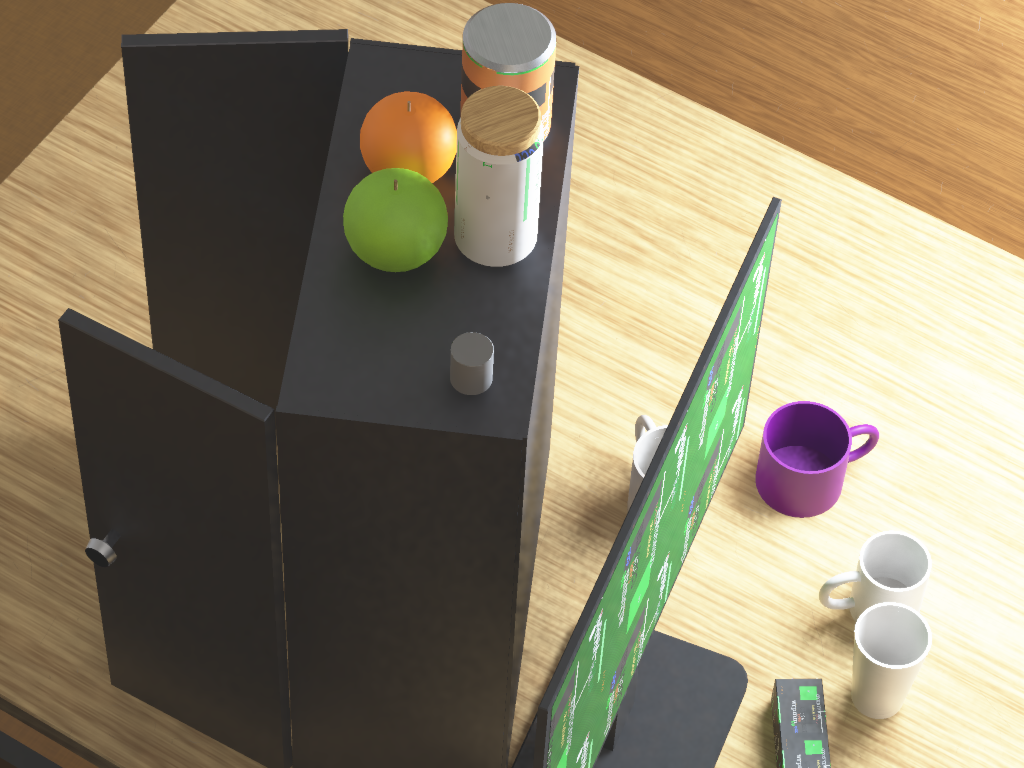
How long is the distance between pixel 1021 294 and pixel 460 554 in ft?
2.98

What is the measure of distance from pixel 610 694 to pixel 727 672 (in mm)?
297

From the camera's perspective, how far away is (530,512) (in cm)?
257.3

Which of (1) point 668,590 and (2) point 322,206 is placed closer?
(2) point 322,206

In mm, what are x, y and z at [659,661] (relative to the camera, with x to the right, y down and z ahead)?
(138, 259, 2813)

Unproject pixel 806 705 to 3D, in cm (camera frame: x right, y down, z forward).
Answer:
(26.9, 29.4, 275.7)

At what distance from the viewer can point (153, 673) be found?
2721 mm

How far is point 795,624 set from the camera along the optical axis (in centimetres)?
285.4

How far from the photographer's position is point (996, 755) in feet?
9.11

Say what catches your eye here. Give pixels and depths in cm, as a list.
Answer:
- cup (887, 657): 279.9 cm

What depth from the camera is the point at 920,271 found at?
10.202 ft

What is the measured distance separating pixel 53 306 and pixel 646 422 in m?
0.62

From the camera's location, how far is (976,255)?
3124 mm

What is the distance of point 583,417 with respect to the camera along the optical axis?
2987 mm

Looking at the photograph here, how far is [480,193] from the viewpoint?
2305 mm

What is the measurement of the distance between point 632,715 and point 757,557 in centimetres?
22.1

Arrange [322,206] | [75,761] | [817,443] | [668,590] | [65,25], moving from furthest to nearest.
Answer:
[65,25] → [75,761] → [817,443] → [668,590] → [322,206]
